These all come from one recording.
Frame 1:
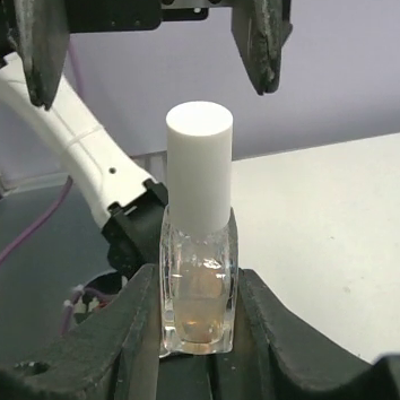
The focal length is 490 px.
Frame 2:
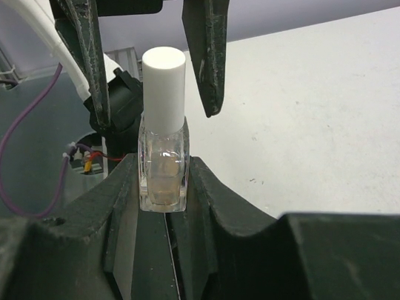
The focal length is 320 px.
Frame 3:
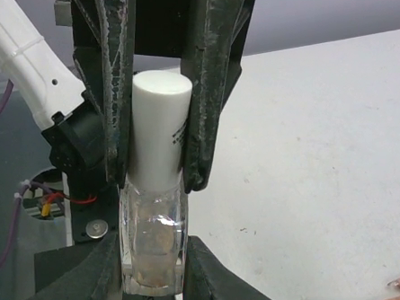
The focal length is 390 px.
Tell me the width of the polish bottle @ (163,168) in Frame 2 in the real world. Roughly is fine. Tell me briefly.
roughly 2 cm
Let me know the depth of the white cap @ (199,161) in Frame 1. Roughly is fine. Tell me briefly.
Its depth is about 11 cm.
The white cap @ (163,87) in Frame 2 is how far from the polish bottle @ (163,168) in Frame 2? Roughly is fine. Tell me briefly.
Straight line: 3 cm.
